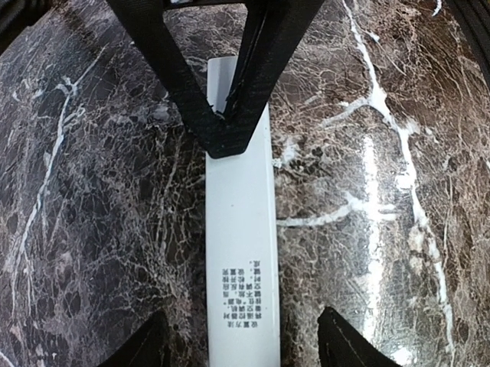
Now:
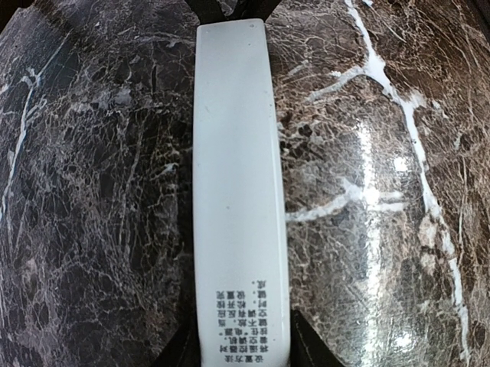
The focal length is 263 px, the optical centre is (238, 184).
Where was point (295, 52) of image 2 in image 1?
[311, 83]
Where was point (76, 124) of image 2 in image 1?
[116, 134]
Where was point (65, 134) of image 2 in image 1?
[105, 142]
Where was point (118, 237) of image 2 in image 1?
[155, 234]
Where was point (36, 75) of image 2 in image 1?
[72, 84]
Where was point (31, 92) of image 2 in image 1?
[67, 99]
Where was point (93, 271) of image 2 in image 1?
[130, 263]
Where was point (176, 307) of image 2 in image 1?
[204, 295]
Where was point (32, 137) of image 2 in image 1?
[70, 142]
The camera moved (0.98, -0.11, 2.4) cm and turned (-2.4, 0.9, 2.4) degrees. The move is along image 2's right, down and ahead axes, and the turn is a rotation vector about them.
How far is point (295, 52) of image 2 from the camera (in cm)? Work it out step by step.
Same point in image 1: (311, 83)
Lens distortion: too large to triangulate
Depth by eye ≈ 11.9 cm
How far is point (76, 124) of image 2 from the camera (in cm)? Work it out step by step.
Same point in image 1: (116, 134)
Lens distortion: too large to triangulate
Depth by eye ≈ 12.6 cm
